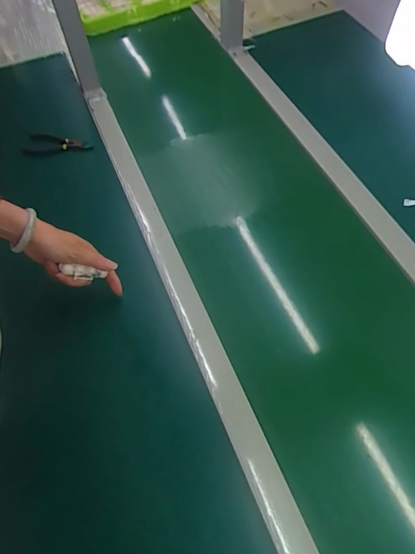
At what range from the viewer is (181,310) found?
0.570m

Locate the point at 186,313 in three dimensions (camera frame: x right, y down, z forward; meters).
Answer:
(-0.030, 0.053, 0.571)

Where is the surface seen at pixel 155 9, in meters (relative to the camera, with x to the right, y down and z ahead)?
(-0.129, -0.662, 0.982)

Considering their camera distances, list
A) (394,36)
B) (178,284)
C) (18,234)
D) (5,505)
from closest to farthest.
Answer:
(394,36) < (5,505) < (18,234) < (178,284)

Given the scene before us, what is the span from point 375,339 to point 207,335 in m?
0.521

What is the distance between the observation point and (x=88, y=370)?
53.1cm

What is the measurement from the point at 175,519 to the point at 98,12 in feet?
3.635

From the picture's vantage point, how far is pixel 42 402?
0.500 meters

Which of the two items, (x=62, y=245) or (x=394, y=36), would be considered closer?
(x=394, y=36)

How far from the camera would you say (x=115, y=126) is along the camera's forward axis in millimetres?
798

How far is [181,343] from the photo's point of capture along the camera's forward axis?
1.793 feet

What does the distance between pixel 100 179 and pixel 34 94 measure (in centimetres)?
32.4

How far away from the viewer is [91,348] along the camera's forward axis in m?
0.541

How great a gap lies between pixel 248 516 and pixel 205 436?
98 millimetres

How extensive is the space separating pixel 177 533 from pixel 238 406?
156mm

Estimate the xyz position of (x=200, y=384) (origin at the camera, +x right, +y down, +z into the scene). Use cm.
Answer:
(-0.9, 14.2, 52.1)

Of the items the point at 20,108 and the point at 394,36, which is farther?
the point at 20,108

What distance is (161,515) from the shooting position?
17.72 inches

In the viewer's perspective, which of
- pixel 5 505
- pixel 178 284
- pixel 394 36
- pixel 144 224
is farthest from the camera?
pixel 144 224

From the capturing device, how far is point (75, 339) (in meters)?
0.541

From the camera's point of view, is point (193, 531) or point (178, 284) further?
point (178, 284)

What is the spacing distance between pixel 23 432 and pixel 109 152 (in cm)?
50.1

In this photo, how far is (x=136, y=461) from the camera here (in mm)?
480
